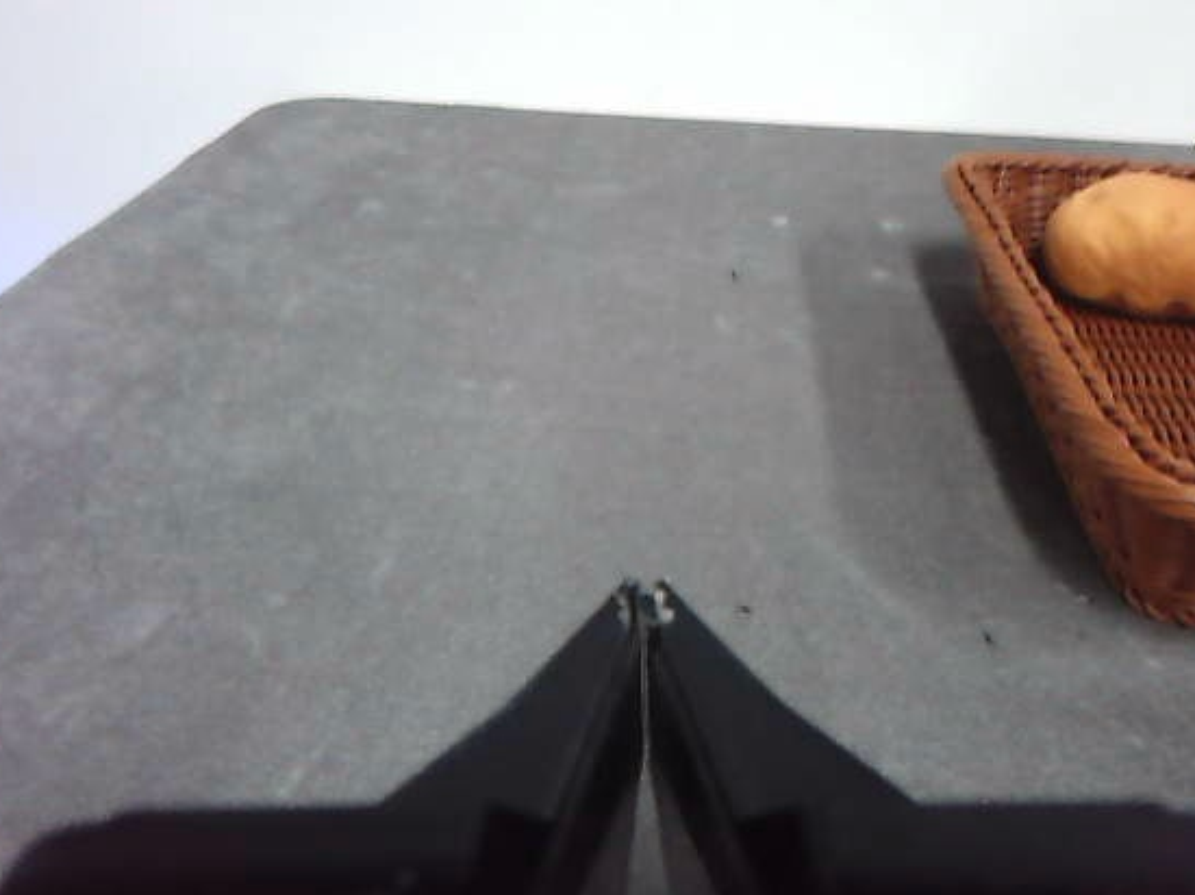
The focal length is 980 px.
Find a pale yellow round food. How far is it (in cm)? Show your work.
Pixel: (1141, 242)
Edges: (1144, 313), (1174, 180)
Span in the image = sqrt((1174 - 1144)^2 + (313 - 180)^2) = 136 px
Real span ≈ 5.9 cm
Depth = focal length * real span / span in the image = 980 * 5.9 / 136 = 42.5 cm
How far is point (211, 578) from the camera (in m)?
0.298
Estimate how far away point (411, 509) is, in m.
0.331
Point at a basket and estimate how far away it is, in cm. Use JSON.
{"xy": [1180, 424], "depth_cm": 37.9}
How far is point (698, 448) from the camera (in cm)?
37.0
